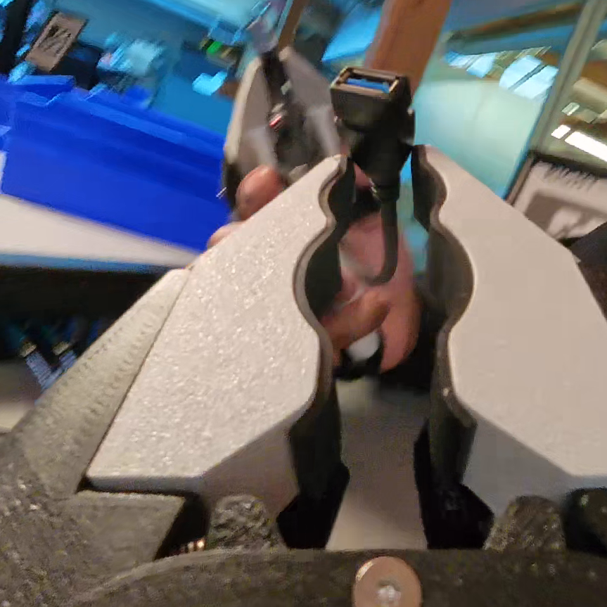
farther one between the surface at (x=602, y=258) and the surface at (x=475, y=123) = The surface at (x=475, y=123).
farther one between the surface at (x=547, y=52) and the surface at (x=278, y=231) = The surface at (x=547, y=52).
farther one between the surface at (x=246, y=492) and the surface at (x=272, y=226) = The surface at (x=272, y=226).
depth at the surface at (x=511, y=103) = 369.8 cm.
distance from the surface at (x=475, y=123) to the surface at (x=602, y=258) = 401.5 cm.
